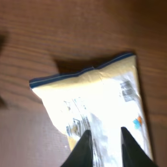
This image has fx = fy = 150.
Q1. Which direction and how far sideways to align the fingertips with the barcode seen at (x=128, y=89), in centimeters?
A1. 3.6 centimeters to the right

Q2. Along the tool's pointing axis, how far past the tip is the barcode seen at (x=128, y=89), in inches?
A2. 4.9 inches

